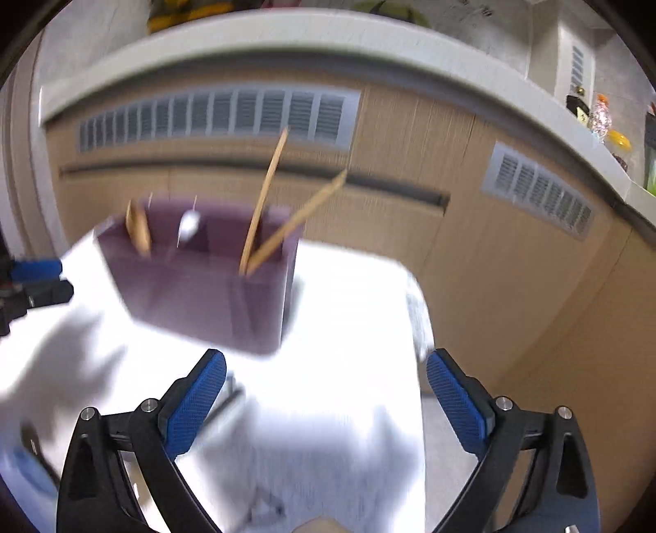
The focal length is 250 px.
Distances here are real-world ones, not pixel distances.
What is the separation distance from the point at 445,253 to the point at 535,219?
18.0 cm

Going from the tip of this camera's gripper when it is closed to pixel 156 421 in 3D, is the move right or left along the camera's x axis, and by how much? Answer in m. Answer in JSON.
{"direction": "left", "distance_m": 0.056}

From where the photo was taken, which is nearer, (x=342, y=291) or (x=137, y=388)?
(x=137, y=388)

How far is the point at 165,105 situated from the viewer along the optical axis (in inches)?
10.18

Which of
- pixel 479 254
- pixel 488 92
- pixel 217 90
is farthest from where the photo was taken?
pixel 479 254

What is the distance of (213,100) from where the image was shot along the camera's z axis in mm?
259

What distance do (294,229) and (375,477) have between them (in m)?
0.212

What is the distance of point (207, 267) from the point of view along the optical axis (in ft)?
0.500

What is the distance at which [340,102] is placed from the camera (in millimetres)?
258

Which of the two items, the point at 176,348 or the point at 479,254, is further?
the point at 479,254

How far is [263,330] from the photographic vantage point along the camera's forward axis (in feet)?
0.626

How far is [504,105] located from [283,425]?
0.435 meters

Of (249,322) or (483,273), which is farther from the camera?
(483,273)

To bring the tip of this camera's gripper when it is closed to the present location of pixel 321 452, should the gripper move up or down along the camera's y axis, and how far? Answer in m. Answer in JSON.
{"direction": "down", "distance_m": 0.098}

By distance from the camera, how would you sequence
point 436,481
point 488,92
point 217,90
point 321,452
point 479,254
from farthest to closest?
point 436,481
point 479,254
point 217,90
point 488,92
point 321,452

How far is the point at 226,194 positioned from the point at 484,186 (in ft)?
1.265

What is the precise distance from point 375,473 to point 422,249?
0.316m

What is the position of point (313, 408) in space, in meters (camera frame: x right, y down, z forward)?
(-0.011, 0.109, 0.190)

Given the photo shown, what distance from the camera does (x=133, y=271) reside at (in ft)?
0.537

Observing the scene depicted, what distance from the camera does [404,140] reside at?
27.8 cm

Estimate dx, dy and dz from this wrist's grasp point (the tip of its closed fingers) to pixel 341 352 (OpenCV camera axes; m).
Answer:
(0.013, 0.036, 0.111)

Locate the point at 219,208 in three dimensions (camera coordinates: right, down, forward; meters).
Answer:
(-0.099, -0.065, 0.213)

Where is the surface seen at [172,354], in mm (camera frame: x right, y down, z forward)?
(-147, 73, 201)

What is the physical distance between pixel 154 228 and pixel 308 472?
10.60 inches

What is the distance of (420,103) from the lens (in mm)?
243

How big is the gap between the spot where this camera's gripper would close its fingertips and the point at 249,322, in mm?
82

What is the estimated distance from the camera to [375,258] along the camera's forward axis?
0.379m
